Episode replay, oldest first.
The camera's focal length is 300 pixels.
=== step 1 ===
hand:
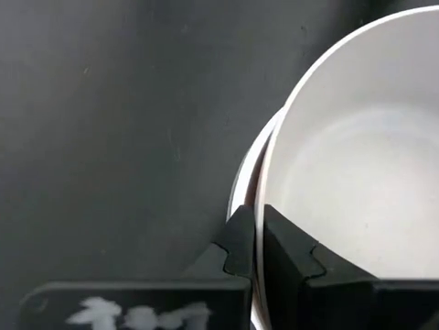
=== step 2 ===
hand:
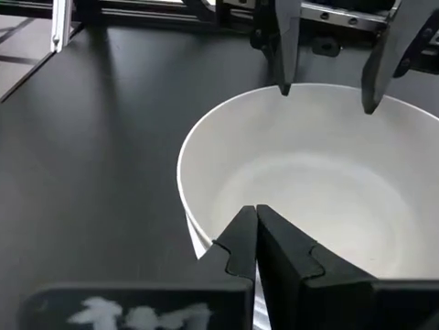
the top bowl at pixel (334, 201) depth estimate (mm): 212
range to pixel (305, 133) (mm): 220
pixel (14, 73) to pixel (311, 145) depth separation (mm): 266
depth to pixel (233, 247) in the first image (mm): 71
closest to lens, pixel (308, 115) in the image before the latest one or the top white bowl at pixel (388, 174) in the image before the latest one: pixel (308, 115) in the image before the latest one
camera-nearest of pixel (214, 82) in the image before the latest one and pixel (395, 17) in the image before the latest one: pixel (395, 17) in the image before the latest one
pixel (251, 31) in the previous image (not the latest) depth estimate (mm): 254
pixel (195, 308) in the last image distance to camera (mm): 36
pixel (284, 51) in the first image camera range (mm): 249
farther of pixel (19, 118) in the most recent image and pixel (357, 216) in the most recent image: pixel (19, 118) in the most recent image
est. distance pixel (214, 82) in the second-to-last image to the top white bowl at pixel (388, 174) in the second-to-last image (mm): 152
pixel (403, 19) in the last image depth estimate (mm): 181
